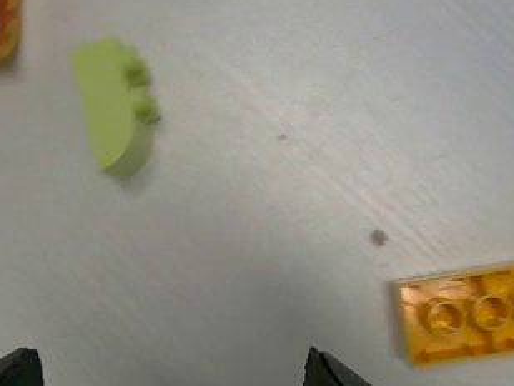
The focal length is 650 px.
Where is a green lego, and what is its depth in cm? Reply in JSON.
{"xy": [112, 75], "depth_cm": 24.1}
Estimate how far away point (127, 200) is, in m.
0.275
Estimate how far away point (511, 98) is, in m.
0.248
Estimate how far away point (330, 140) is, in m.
0.260
